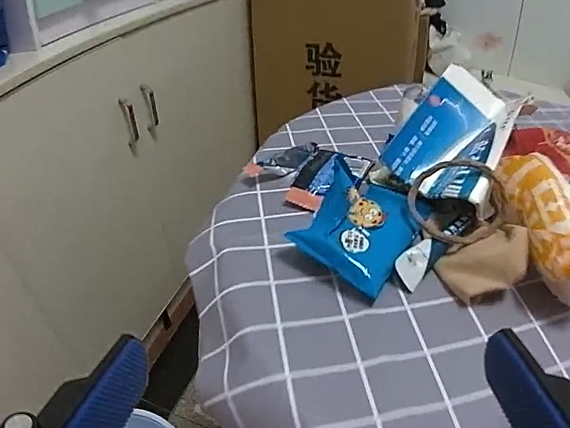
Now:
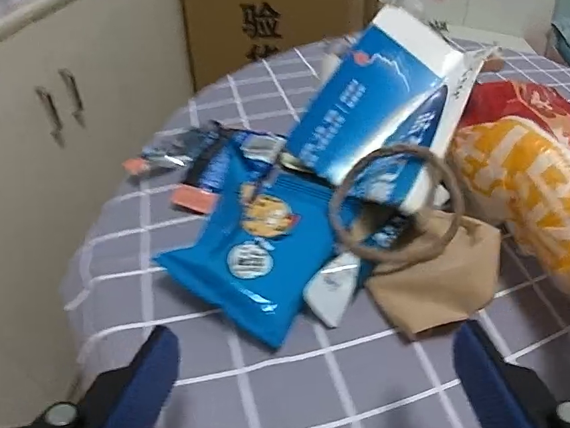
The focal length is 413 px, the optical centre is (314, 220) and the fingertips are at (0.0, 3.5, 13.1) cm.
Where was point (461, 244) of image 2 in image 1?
[500, 238]
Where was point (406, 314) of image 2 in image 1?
[463, 284]
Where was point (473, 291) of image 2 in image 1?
[511, 267]
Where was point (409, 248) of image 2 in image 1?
[473, 234]
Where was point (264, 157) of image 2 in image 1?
[356, 173]
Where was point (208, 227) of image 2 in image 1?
[316, 219]
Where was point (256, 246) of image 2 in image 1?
[358, 232]
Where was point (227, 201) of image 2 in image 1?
[335, 199]
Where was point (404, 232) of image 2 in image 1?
[469, 225]
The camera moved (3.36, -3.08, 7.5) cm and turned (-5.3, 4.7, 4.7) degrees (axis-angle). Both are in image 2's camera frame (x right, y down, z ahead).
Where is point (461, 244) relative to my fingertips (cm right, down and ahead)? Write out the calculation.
Same point in image 1: (500, 238)
Lens distortion: noticeable, but triangulation still works here
Corrected for the turn = (500, 238) rotated by (5.3, -4.7, -4.7) degrees = (460, 186)
Disparity in y = 186 − 244 = -58 px
Pixels from centre = 186 − 220 = -34 px
Depth = (focal length × move down − pixels from centre × move ahead) / disparity = (413 × (-3.08) − (-34) × 7.5) / (-58) = (-1272.04 − (-255)) / (-58) = -1017.04 / (-58) = 17.5 cm
Right of the camera ≈ 6.6 cm
Down from the camera ≈ 1.1 cm
Offset = (right, down, depth) − fingertips = (6.6, 1.1, 17.5) − (0.0, 3.5, 13.1) = (6.6, -2.4, 4.4) cm
Would closing now pinch that exact spot? no
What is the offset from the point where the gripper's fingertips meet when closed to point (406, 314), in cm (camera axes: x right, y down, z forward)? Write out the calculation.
Same point in image 1: (463, 284)
Lens distortion: small
Corrected for the turn = (463, 284) rotated by (5.3, -4.7, -4.7) degrees = (428, 234)
Disparity in y = 234 − 314 = -80 px
Pixels from centre = 234 − 220 = 14 px
Depth = (focal length × move down − pixels from centre × move ahead) / disparity = (413 × (-3.08) − 14 × 7.5) / (-80) = (-1272.04 − 105) / (-80) = -1377.04 / (-80) = 17.2 cm
Right of the camera ≈ 4.0 cm
Down from the camera ≈ 4.1 cm
Offset = (right, down, depth) − fingertips = (4.0, 4.1, 17.2) − (0.0, 3.5, 13.1) = (4.0, 0.6, 4.1) cm
Would closing now pinch that exact spot? no
